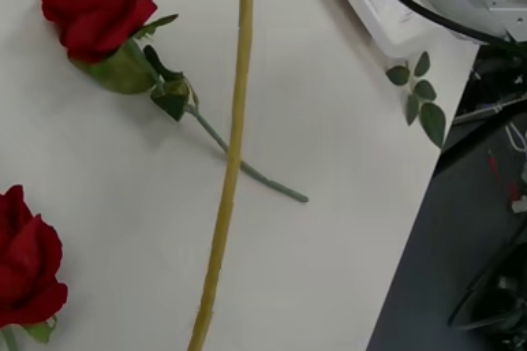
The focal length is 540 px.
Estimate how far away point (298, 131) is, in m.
0.575
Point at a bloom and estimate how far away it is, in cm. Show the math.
Position in the image: (7, 261)
Edge pixels: (13, 187), (13, 323)
Size in the image = 323 - 187 = 136 px
True size: about 7.3 cm
Distance = focal length * true size / size in the image = 540 * 7.3 / 136 = 29.0 cm
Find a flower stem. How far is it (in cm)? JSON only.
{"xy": [189, 109], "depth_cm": 45.1}
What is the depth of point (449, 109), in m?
0.865
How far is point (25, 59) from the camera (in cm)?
38.0
